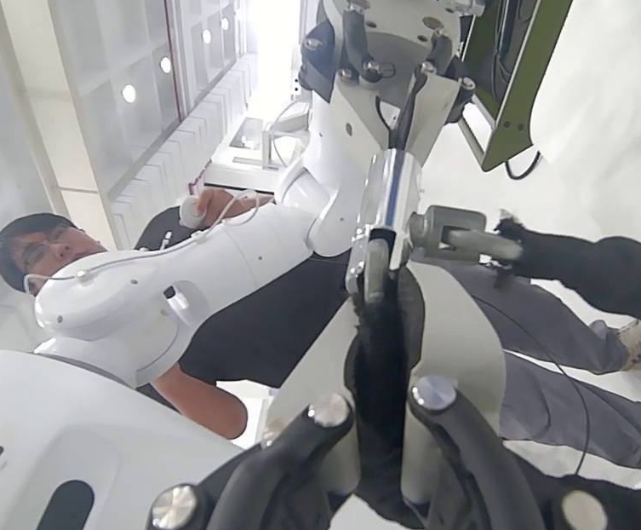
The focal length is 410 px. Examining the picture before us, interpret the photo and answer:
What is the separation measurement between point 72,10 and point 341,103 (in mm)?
5994

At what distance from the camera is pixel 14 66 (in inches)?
176.03

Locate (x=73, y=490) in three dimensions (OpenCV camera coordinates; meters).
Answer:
(-0.150, 0.136, 0.250)

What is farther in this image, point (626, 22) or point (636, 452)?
point (636, 452)

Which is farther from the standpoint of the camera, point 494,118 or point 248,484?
point 494,118

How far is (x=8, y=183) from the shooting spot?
4.709 m

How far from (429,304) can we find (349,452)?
4.0 cm

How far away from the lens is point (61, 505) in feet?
0.792

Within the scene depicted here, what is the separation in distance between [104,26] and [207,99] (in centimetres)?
179.2

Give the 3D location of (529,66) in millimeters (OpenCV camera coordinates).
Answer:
(311, -299, 594)

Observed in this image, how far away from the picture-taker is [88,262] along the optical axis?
1.523ft

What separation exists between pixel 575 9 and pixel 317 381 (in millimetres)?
558

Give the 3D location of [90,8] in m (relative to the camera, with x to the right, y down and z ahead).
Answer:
(-2.592, -2.899, 5.080)

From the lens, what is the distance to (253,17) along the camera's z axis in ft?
21.613

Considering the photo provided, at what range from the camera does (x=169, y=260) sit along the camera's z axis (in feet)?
1.523

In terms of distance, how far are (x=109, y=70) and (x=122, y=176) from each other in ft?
4.309

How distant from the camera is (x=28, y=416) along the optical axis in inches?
10.58

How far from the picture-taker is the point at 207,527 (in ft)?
0.216

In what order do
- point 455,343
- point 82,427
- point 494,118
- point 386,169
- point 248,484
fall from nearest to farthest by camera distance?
point 248,484
point 455,343
point 386,169
point 82,427
point 494,118

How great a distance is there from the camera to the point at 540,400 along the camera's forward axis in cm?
87.0

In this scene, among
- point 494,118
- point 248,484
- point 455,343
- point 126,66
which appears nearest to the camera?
point 248,484

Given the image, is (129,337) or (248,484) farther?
(129,337)

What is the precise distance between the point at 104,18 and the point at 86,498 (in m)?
6.387
